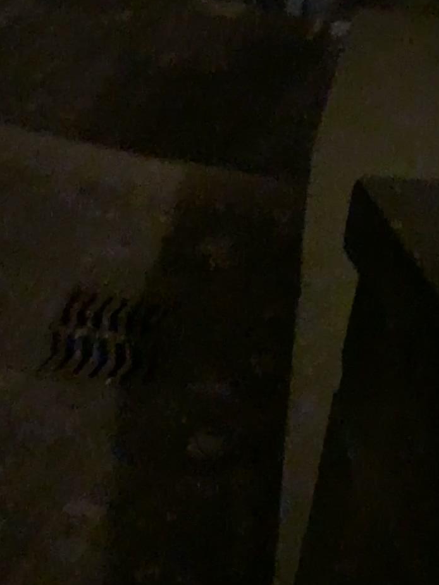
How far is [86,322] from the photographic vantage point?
3340 millimetres

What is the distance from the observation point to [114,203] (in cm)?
396

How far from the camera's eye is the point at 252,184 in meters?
4.22

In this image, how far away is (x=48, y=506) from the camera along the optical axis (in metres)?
2.62

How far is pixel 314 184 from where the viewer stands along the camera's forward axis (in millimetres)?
3534

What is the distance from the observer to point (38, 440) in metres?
2.84

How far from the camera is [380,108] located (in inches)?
159

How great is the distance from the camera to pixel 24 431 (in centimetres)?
287

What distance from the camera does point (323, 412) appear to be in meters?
2.64
